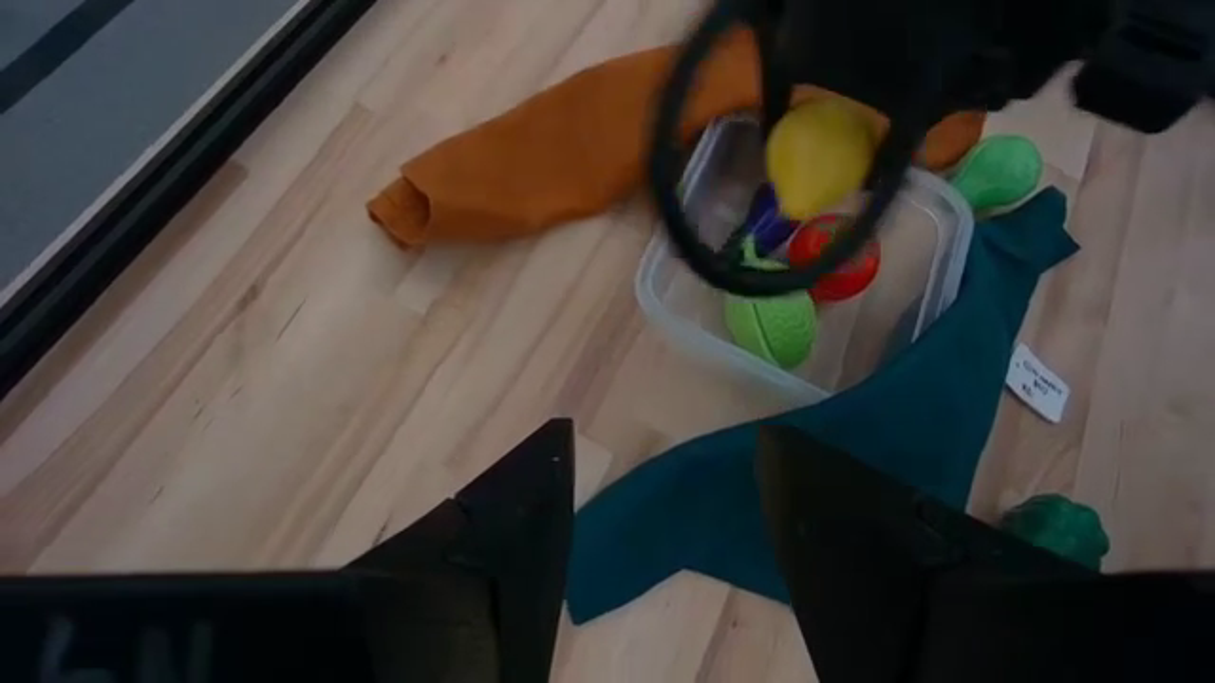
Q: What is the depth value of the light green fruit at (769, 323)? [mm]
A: 354 mm or so.
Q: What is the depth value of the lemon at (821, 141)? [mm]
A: 258 mm or so.
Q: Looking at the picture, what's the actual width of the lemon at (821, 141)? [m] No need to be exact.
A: Best guess: 0.04 m.
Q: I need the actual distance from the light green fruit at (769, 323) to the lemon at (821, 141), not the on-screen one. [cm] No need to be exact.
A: The distance is about 12 cm.
